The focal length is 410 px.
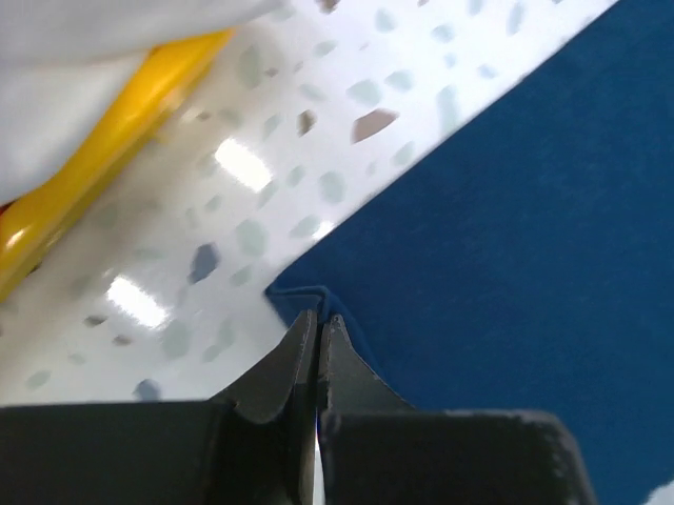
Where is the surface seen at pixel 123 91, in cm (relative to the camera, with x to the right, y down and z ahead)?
(-7.7, -5.8, 14.3)

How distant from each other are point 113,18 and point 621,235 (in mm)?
281

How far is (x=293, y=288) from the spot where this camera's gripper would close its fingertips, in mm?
73

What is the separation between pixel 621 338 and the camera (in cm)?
25.4

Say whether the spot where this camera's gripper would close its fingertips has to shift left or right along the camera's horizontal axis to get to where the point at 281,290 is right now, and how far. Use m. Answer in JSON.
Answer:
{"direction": "left", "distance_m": 0.025}

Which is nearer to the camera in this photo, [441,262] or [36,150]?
[36,150]

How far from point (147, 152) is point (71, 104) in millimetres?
78

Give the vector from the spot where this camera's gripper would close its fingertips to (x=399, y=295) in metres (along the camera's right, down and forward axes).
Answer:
(0.039, -0.002, 0.082)

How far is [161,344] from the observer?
0.210 meters

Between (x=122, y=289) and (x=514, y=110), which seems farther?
(x=514, y=110)

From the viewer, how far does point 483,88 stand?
0.769 feet

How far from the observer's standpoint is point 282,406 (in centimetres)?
7.1

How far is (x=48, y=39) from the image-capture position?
116 millimetres

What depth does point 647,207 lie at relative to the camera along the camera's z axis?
254mm

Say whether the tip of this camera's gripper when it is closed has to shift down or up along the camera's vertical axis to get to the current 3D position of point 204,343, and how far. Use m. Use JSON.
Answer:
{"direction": "down", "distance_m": 0.021}

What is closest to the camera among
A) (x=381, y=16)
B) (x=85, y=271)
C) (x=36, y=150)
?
(x=36, y=150)

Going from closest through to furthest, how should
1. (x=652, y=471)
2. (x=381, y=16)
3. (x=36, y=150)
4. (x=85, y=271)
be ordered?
1. (x=36, y=150)
2. (x=85, y=271)
3. (x=381, y=16)
4. (x=652, y=471)

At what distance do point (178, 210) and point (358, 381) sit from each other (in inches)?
6.25

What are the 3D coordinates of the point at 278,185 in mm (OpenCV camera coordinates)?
(-34, -37, 217)

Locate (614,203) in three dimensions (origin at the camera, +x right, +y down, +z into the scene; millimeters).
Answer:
(167, -32, 250)

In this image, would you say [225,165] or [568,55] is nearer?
[225,165]

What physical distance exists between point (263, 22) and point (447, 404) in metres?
0.233

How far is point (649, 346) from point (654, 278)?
4.4 centimetres

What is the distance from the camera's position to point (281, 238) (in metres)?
0.218

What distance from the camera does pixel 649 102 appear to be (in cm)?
25.2

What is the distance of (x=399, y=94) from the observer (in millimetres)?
226

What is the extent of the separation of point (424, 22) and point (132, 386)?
251mm
